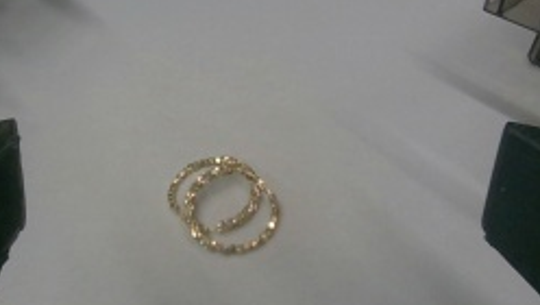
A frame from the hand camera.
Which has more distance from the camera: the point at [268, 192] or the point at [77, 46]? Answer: In this photo, of the point at [77, 46] and the point at [268, 192], the more distant one is the point at [77, 46].
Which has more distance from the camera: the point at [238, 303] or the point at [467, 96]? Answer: In this photo, of the point at [467, 96] and the point at [238, 303], the more distant one is the point at [467, 96].
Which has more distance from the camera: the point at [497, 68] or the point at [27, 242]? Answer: In this photo, of the point at [27, 242] and the point at [497, 68], the more distant one is the point at [497, 68].
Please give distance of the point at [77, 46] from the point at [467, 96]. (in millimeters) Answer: distance from the point at [77, 46] to the point at [467, 96] is roughly 250 millimeters
